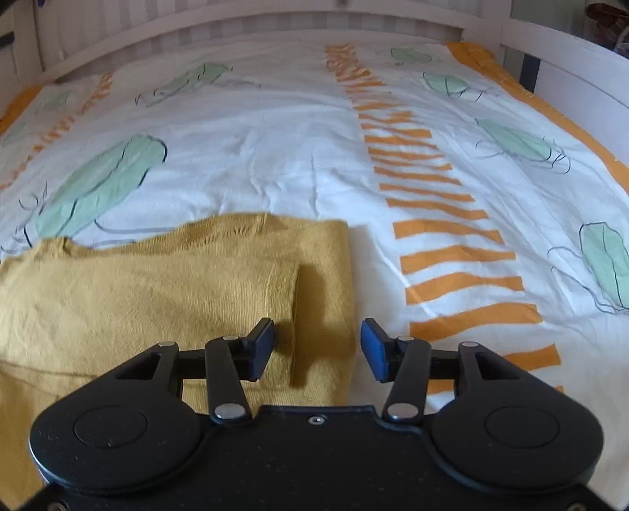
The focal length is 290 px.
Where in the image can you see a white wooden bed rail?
[570,63]

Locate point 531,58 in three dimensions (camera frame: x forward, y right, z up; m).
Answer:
(0.556, 0.654, 0.610)

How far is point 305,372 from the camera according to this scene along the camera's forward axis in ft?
0.47

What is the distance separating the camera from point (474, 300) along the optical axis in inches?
6.70

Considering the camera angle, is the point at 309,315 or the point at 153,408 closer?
the point at 153,408

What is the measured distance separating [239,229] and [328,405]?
0.15 metres

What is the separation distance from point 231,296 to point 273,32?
3.321ft

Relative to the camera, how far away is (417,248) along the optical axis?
20.4 cm

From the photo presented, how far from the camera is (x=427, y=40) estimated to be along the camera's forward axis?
2.537 feet

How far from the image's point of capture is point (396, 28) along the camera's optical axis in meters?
0.79

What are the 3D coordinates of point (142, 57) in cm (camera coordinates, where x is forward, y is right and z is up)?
(78.4, -68.4, 77.7)

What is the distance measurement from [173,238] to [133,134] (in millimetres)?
366

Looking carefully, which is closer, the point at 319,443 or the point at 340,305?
the point at 319,443

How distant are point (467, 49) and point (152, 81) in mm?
1028

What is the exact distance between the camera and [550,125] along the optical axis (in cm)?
38.6

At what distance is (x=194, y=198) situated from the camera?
0.27m

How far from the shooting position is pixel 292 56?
2.324ft

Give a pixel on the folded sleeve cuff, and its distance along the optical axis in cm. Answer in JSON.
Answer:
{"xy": [291, 299], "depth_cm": 16.9}
